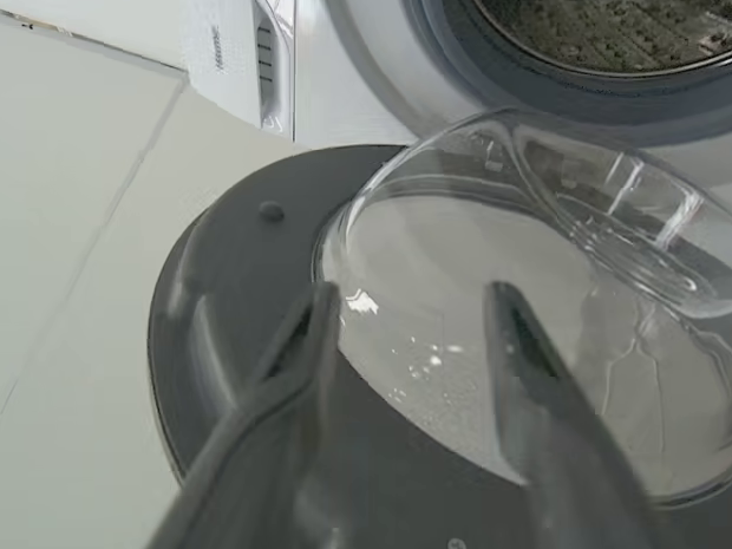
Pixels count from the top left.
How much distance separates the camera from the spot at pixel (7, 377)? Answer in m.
1.216 meters.
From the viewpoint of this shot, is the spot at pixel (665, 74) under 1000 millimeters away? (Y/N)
Y.
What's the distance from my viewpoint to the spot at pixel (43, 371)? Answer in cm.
121.6 centimeters.
